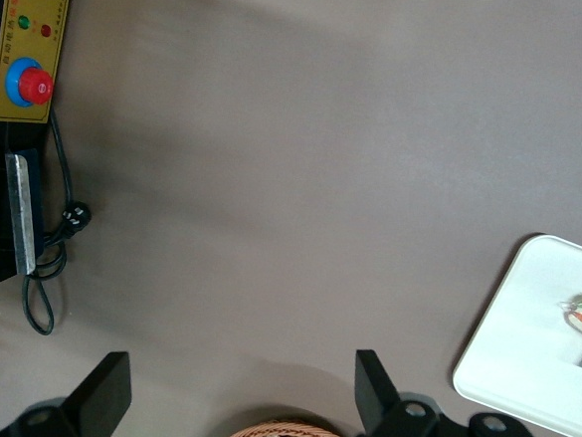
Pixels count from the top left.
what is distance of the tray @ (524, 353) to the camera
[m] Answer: 0.540 m.
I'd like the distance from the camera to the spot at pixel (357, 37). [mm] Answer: 475 mm.
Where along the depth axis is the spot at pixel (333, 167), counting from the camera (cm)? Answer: 50.7 cm.
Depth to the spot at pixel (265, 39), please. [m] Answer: 0.481 m.
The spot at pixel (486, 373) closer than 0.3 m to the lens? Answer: No.
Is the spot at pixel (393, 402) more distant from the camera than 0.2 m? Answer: No.
